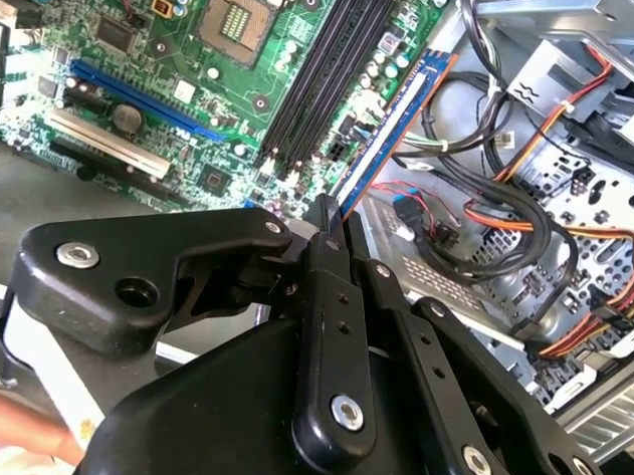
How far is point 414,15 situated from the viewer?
26.8 cm

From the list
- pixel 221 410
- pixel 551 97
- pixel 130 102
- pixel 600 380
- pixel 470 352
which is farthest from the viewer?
pixel 130 102

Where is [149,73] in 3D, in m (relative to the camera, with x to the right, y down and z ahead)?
(-0.119, -0.116, 0.279)

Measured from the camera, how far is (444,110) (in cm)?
31.1

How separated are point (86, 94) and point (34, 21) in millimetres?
50

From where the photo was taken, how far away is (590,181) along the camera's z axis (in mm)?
290

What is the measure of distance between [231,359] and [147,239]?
0.102ft

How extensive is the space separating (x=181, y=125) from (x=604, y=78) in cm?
28.5

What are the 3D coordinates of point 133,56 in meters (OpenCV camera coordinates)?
(-0.128, -0.126, 0.273)

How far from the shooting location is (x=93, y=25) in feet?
0.862

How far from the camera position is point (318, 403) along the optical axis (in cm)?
6.2

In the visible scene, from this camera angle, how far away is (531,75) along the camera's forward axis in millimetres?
249

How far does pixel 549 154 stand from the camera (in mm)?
330

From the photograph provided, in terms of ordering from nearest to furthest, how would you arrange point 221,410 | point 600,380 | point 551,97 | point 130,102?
point 221,410
point 600,380
point 551,97
point 130,102

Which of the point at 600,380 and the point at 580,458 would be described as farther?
the point at 600,380

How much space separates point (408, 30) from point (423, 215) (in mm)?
129

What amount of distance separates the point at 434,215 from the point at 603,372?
170 millimetres

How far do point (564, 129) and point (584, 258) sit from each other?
0.089 metres

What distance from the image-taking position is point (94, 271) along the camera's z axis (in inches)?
2.68

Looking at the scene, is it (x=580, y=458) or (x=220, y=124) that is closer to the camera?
(x=580, y=458)

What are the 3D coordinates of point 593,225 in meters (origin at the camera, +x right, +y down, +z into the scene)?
(0.190, -0.008, 0.272)

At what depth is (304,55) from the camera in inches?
10.91
